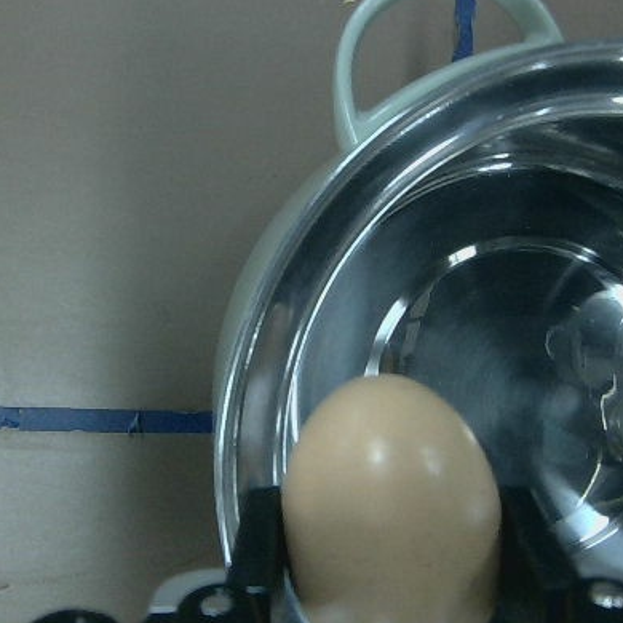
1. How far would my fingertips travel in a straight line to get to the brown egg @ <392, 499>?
3 cm.
